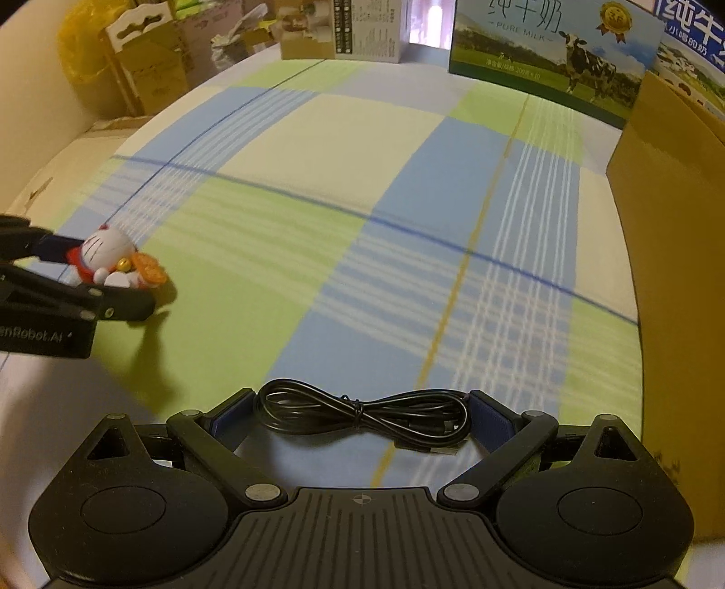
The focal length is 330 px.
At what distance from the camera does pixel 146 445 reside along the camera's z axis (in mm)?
74

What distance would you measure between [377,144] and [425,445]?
0.778 feet

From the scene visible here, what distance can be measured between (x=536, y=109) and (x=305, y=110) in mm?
273

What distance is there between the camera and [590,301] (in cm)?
18.1

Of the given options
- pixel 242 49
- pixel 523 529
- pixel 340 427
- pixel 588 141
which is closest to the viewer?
pixel 523 529

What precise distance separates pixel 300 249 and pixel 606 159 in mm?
339

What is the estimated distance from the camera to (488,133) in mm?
277

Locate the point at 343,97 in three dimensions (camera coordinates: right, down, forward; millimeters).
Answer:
(-20, -234, 315)

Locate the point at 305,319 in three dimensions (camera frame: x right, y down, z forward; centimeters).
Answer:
(-3.0, 0.4, 17.8)

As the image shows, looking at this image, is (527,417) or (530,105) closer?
(527,417)

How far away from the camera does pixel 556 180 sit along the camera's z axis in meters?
0.24

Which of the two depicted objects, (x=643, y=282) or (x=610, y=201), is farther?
(x=610, y=201)

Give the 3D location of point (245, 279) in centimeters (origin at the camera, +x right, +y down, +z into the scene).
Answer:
(-6.9, -2.0, 19.3)

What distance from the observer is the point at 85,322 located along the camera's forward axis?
0.340 feet

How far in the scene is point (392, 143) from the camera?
0.26 m

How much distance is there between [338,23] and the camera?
0.33 m

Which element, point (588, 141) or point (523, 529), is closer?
point (523, 529)

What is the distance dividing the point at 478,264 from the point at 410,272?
0.142 feet

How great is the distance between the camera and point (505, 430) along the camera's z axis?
9.7cm

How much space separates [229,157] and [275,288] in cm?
15.8

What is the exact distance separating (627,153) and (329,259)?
280mm

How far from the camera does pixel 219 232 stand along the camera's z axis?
21.4cm

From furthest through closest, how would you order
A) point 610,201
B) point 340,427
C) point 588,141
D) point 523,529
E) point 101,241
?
point 588,141 → point 610,201 → point 101,241 → point 340,427 → point 523,529
